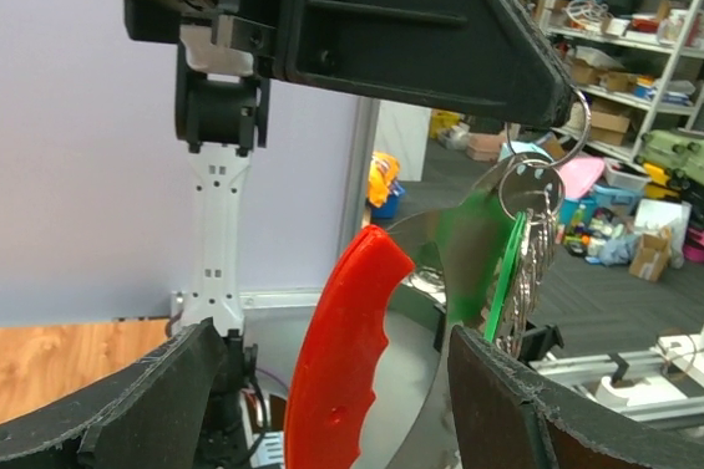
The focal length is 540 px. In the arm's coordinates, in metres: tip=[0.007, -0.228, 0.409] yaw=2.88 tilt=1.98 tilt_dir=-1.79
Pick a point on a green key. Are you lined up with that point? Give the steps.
Green key: pixel (506, 274)
Going straight down, the gripper lands at: (327, 335)
Gap right in the picture ~ 0.053 m
Gap up in the picture ~ 0.022 m
Picture right, in the arm's axes = (cos(yaw), sin(yaw)) = (cos(2.88), sin(2.88)) = (-0.966, 0.259)
Picture up, in the arm's axes = (-sin(yaw), cos(yaw)) = (-0.259, -0.966)
Move = gap right * picture right + gap up * picture up = 0.053 * (-0.966, 0.259) + 0.022 * (-0.259, -0.966) = (-0.057, -0.008) m
Goal = tip + move = (0.007, -0.228) + (-0.057, -0.008) = (-0.050, -0.236) m
Distance to move = sqrt((-0.057)**2 + (-0.008)**2) = 0.058 m
Lined up (within 0.02 m)? 0.058 >= 0.02, so no
